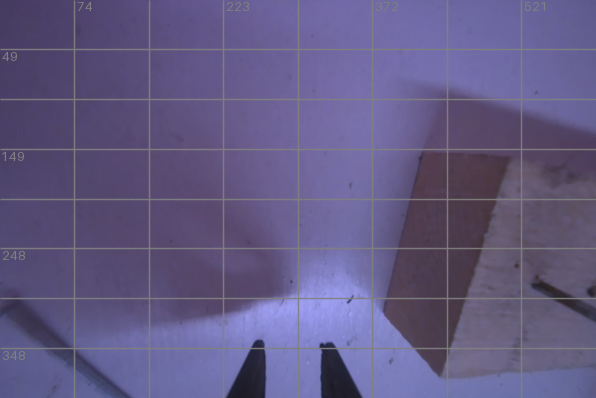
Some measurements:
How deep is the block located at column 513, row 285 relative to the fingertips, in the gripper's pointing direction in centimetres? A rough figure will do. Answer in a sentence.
The approach depth from the fingertips to the block located at column 513, row 285 is about 1 cm.
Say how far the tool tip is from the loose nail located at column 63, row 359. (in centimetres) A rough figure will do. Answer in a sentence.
The Euclidean distance from the gripper fingertips to the loose nail located at column 63, row 359 is 9 cm.
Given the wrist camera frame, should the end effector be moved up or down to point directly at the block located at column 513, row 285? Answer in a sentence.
Aiming the end effector at the block located at column 513, row 285 requires, in the camera image, a move up.
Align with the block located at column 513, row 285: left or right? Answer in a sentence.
To center on the block located at column 513, row 285, the arm must translate right.
